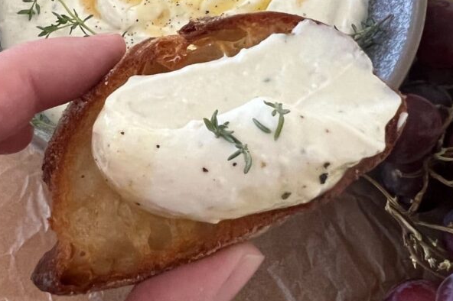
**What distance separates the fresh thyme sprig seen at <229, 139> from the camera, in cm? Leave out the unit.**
22.9

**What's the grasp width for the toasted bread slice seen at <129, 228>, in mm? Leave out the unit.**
51

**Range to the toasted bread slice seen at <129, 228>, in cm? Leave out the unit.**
24.8

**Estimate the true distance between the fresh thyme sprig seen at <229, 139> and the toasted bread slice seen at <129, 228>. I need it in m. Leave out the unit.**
0.039

